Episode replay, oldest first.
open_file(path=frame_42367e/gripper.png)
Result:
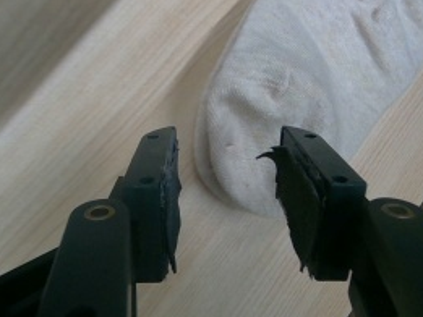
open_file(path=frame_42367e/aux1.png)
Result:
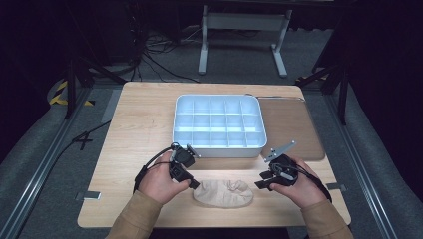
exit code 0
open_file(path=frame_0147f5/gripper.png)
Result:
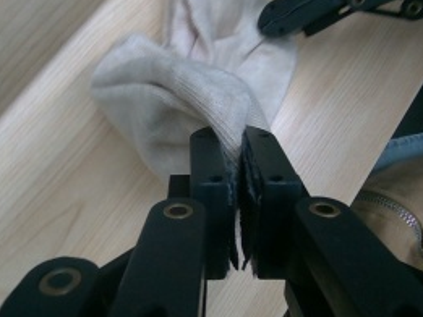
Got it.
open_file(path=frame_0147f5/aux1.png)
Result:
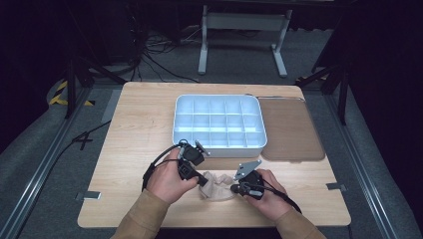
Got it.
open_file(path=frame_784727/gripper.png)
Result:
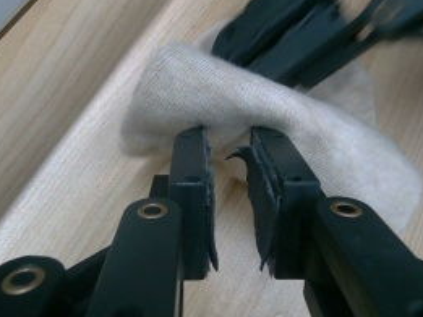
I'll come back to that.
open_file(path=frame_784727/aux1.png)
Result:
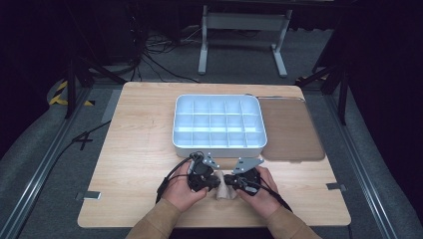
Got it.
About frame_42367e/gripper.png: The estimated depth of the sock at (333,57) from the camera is 0.16 metres.
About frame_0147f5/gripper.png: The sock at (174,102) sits 0.13 metres from the camera.
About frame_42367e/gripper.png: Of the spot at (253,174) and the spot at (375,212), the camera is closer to the spot at (375,212).
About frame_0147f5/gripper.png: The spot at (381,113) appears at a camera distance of 0.22 metres.
